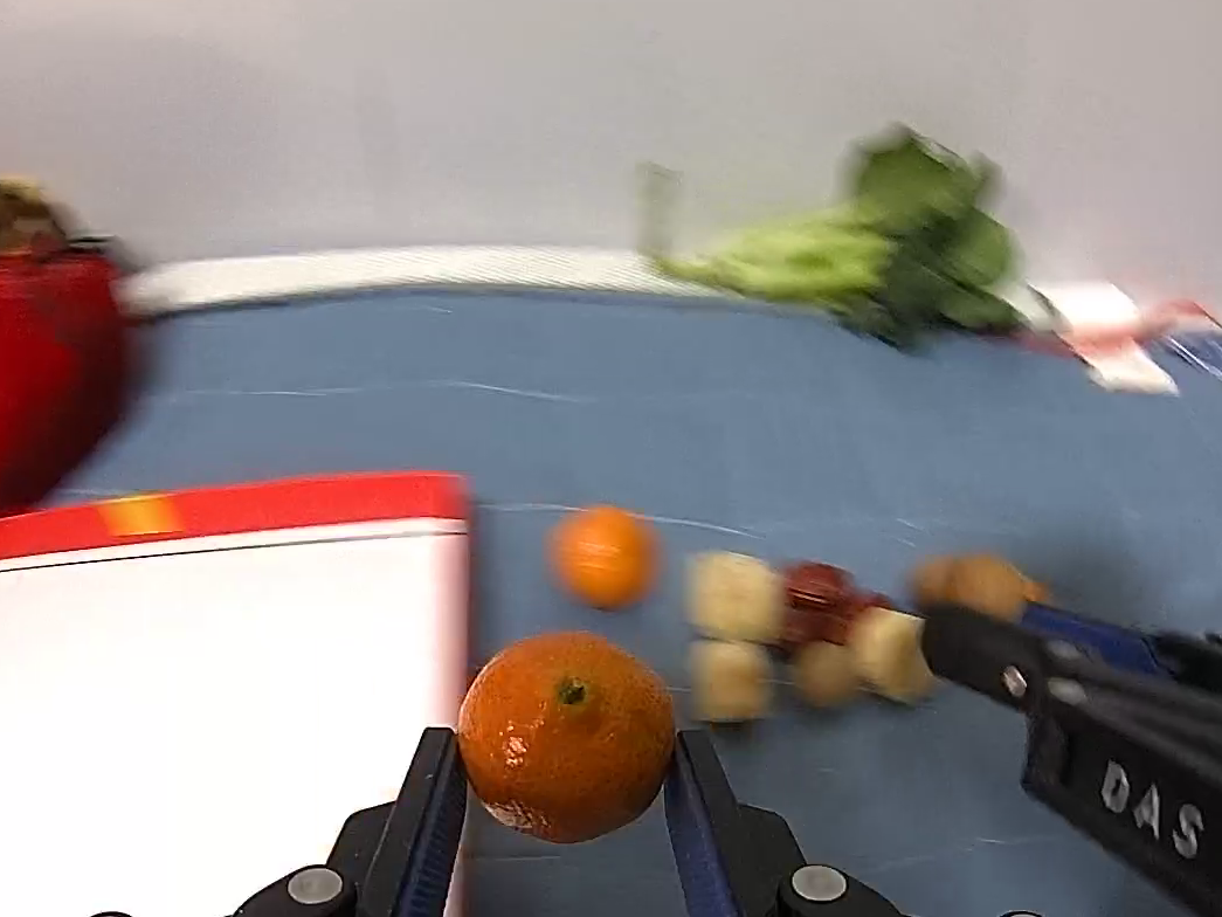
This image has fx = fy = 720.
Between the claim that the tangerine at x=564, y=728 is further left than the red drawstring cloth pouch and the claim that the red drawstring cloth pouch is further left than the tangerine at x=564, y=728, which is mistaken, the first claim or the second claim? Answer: The first claim.
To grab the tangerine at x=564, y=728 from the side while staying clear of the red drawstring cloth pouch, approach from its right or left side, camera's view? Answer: Right.
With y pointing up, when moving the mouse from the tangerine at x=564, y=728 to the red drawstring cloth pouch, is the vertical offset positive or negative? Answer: Positive.
